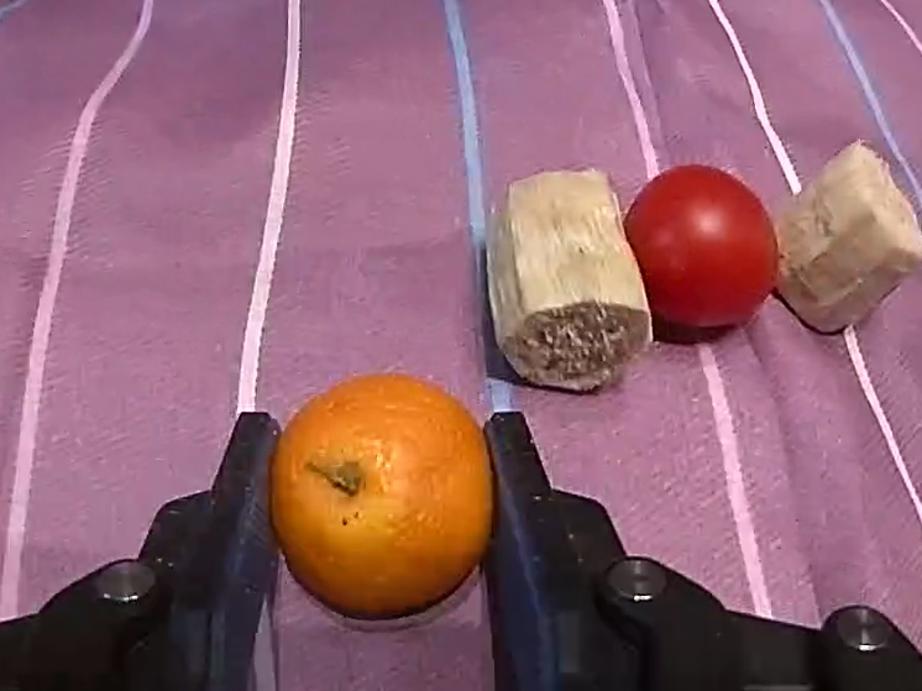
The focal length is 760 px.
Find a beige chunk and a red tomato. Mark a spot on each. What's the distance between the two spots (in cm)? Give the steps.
Beige chunk: pixel (567, 296), depth ≈ 12.1 cm
Red tomato: pixel (697, 229), depth ≈ 13.2 cm
Offset in the image plane ≈ 3.0 cm
Depth offset = 13.2 - 12.1 = 1.1 cm
Distance = sqrt(offset in the image plane^2 + depth offset^2) = sqrt(3.0^2 + 1.1^2) = 3.2 cm
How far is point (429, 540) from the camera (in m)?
0.098
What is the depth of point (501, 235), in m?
0.140
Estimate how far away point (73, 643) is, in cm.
6.6
